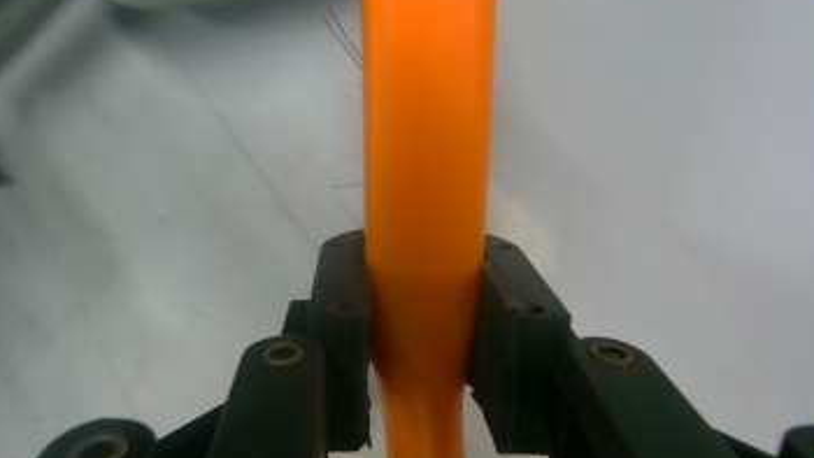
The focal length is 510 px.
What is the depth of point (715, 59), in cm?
13.5
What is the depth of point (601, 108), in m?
0.14
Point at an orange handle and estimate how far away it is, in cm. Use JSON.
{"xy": [429, 5], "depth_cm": 7.8}
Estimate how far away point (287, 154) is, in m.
0.18
